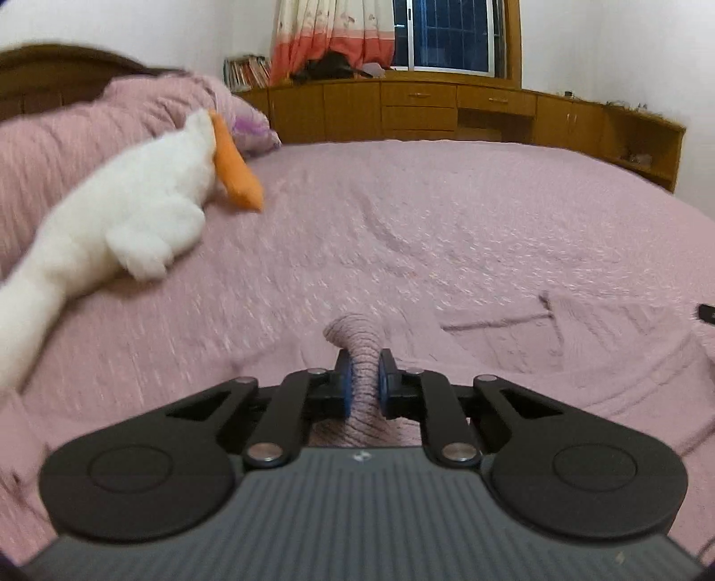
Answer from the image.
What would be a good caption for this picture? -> A black gripper pinches a fold of pink fabric on a bed in a bedroom.
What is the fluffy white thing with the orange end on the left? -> It looks like a long plush goose with an orange beak.
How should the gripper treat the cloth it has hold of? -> Lift it gently and slowly so the soft fabric doesn't stretch or snag.
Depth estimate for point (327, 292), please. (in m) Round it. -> 0.38 metres.
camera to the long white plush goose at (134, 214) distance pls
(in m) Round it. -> 0.41 metres.
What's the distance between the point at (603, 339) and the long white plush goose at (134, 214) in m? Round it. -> 0.62 metres.
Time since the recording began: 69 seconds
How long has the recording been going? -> 69 seconds
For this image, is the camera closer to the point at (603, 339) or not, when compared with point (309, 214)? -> Yes.
